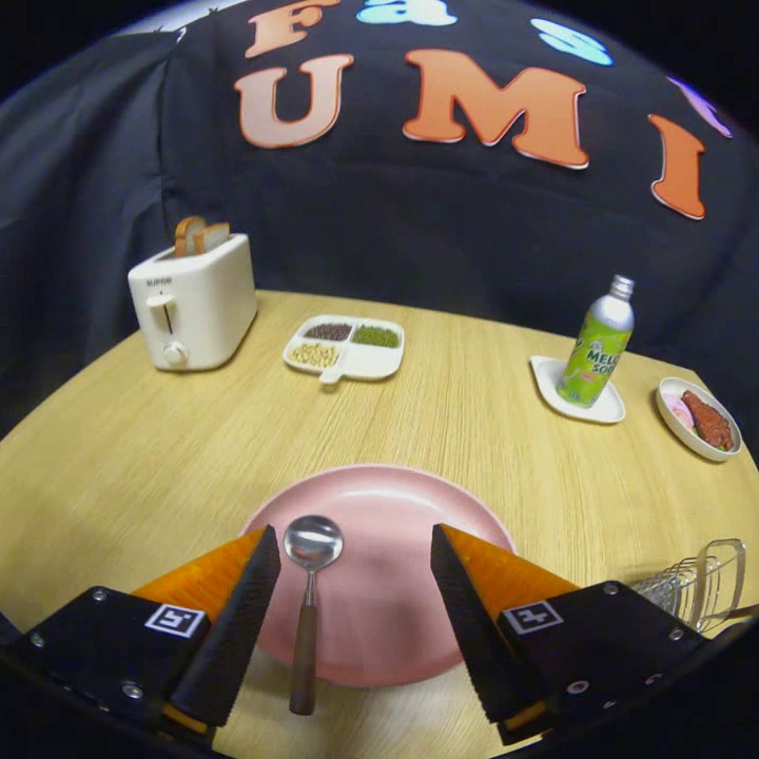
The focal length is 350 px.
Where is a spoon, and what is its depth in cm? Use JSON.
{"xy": [311, 533], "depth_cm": 23.6}
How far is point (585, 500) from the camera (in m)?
0.270
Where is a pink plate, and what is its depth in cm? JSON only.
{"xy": [386, 636], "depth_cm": 17.5}
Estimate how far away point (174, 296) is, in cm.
35.5
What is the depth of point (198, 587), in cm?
8.8
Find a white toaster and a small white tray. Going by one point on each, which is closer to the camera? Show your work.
White toaster: at (194, 298), depth ≈ 36.4 cm
Small white tray: at (368, 362), depth ≈ 44.9 cm
Compare the depths: 36.4 < 44.9
Closer: white toaster
